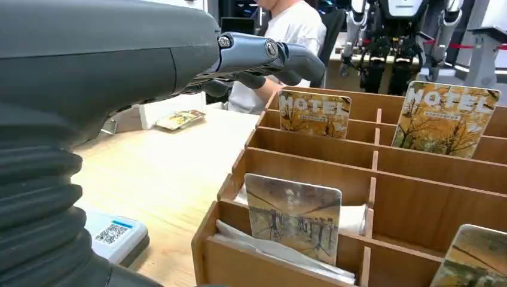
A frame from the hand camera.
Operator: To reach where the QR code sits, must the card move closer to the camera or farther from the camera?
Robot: farther
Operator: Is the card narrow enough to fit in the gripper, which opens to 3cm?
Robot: no
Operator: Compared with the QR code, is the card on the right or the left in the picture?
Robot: right
